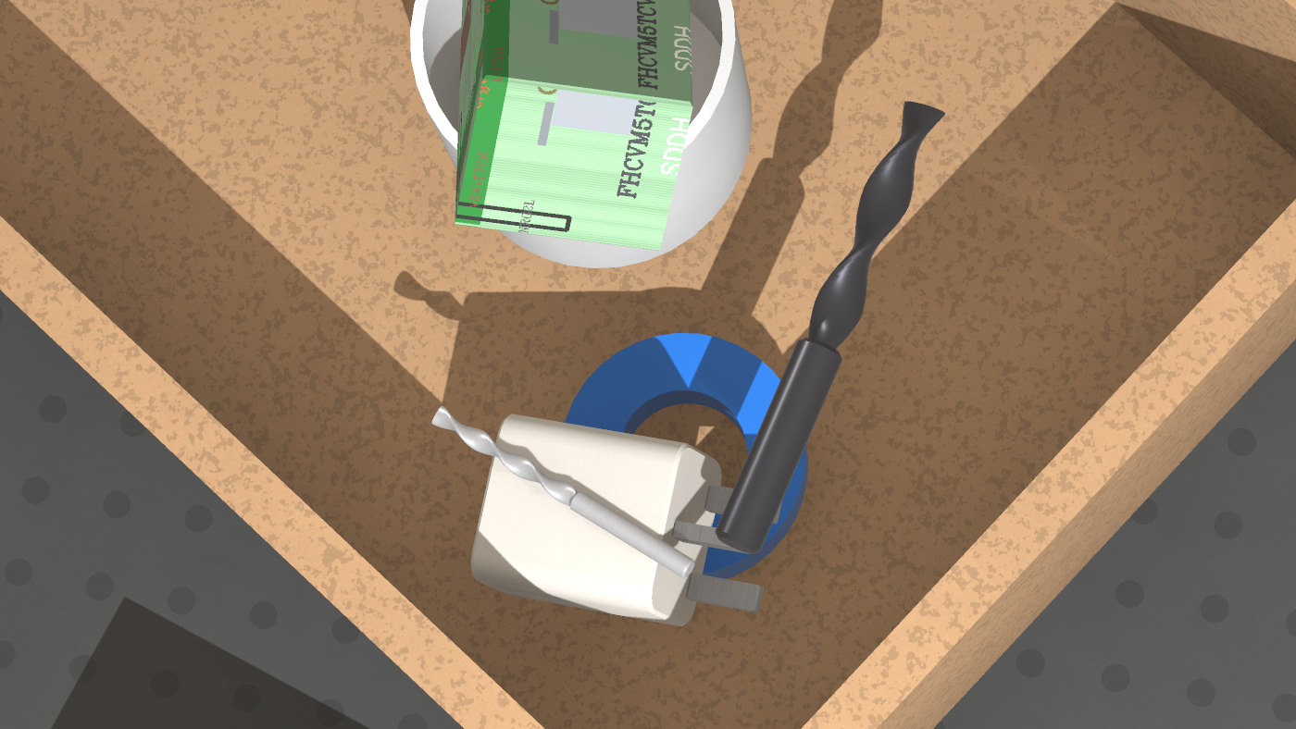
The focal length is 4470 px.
measured depth of the plug at [584, 554] ... 106.3 cm
the point at [432, 442] observed depth ... 113.0 cm
camera-to-point at [355, 151] distance ... 114.5 cm
the point at [141, 172] depth estimate ... 114.8 cm
range to the point at [104, 709] ... 112.6 cm
the point at [922, 94] z distance from camera ... 113.8 cm
